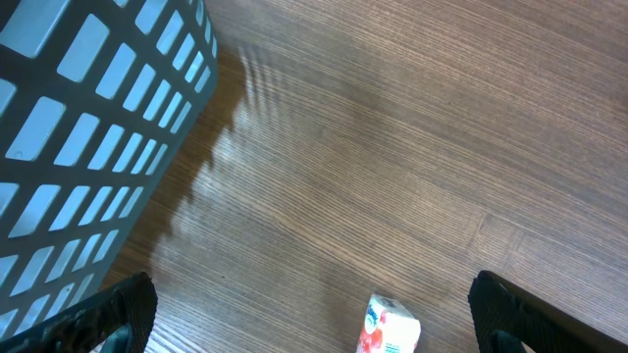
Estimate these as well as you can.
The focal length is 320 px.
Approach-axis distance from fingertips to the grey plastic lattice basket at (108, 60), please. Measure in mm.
77 millimetres or so.
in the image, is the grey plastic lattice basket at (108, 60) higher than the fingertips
Yes.
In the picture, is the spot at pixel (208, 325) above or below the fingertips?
In the picture, the spot at pixel (208, 325) is below the fingertips.
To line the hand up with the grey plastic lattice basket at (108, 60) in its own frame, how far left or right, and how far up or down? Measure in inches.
You'd move 3.6 inches left and 2.3 inches up.
